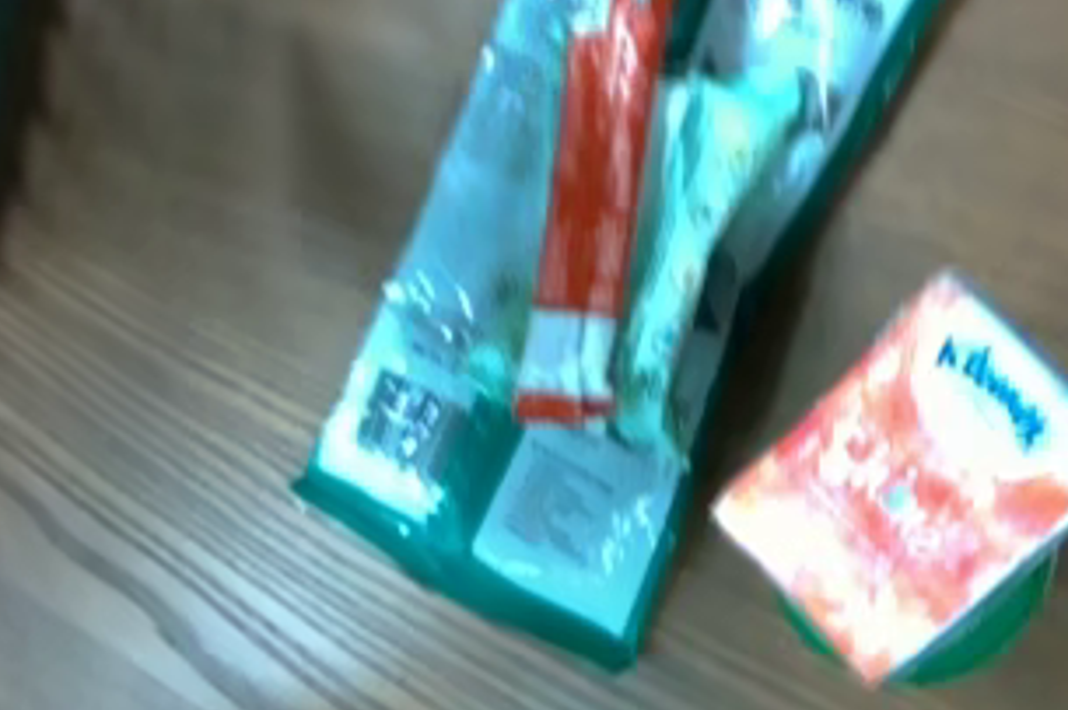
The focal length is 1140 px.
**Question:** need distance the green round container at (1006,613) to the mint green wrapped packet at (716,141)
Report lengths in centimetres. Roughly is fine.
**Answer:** 16 centimetres

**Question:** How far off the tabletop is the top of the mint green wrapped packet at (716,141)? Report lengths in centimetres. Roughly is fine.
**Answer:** 4 centimetres

